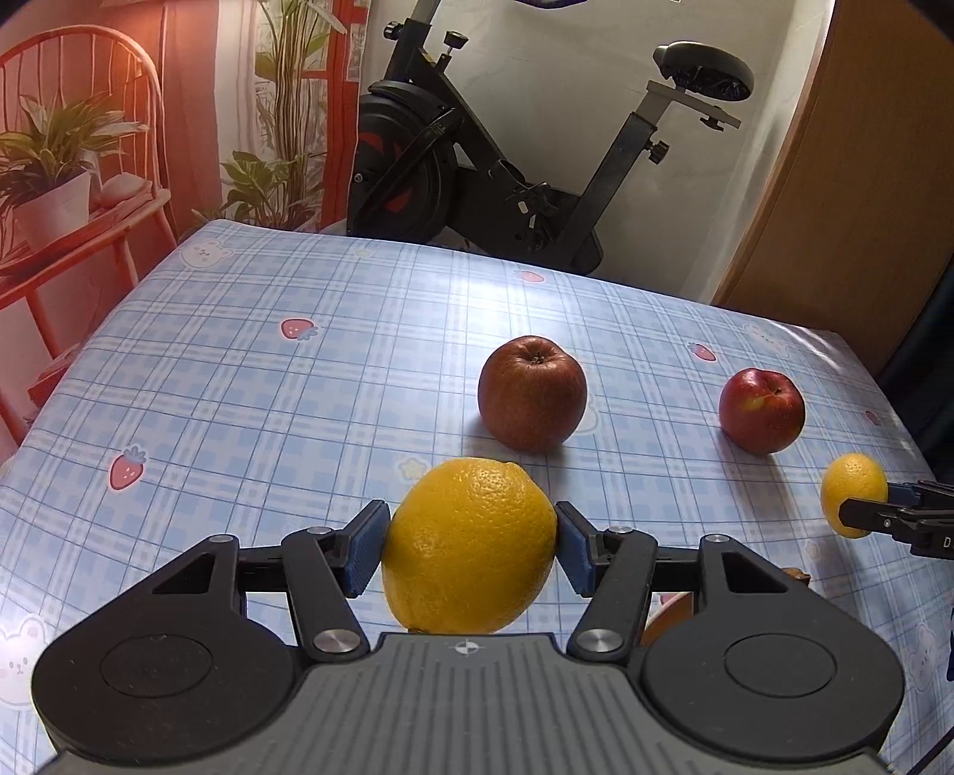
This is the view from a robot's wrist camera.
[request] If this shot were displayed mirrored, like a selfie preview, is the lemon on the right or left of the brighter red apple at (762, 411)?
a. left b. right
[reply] b
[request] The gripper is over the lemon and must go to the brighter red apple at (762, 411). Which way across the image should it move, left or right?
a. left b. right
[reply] b
